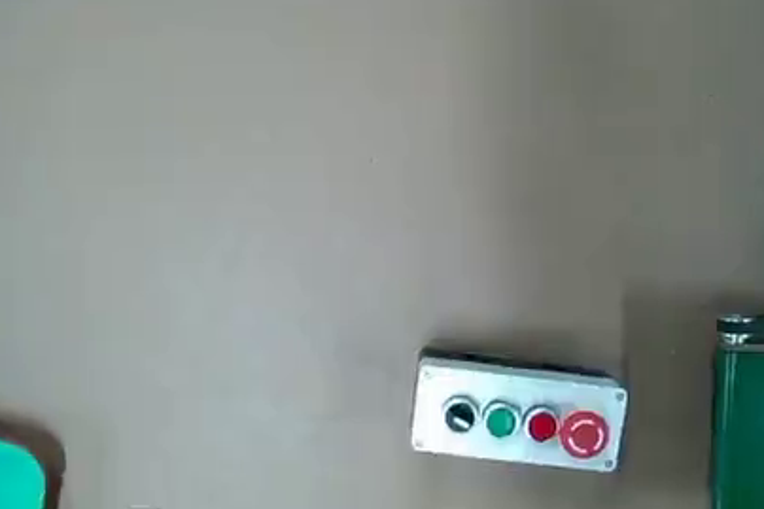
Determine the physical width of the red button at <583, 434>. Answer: 37 mm.
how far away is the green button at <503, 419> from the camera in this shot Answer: 585 mm.
